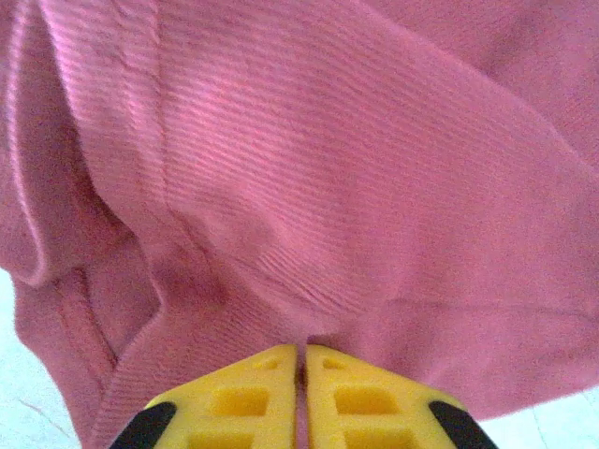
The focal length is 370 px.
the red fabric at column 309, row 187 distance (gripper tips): 2 inches
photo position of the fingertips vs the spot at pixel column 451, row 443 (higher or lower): higher
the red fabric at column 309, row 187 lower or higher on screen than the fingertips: higher
